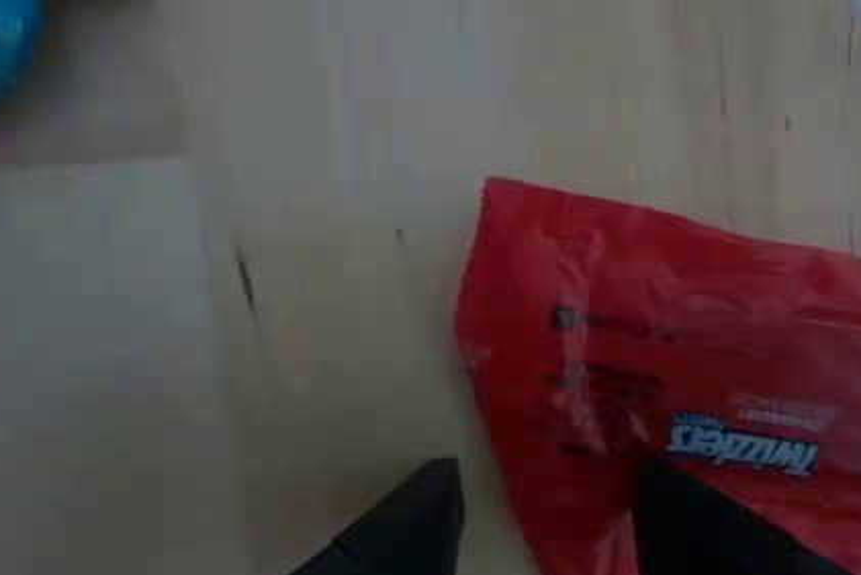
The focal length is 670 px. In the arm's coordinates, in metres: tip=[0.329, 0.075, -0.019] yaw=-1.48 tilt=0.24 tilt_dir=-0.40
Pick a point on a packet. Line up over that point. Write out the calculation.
Packet: pixel (855, 387)
Spot straight below the gripper: (526, 483)
Error right in the image ≈ 0.046 m
Error up in the image ≈ 0.018 m
Image right, in the arm's axes = (cos(yaw), sin(yaw)) = (cos(-1.48), sin(-1.48)) = (0.091, -0.996)
Image up, in the arm's axes = (-sin(yaw), cos(yaw)) = (0.996, 0.091)
Move = error right × image right + error up × image up = 0.046 × (0.091, -0.996) + 0.018 × (0.996, 0.091) = (0.022, -0.044) m
Target = tip + move = (0.329, 0.075) + (0.022, -0.044) = (0.351, 0.031) m
Distance to move = √(0.022² + (-0.044)²) = 0.049 m
Lined up to begin with (within 0.02 m)? 0.049 ≥ 0.02, so no
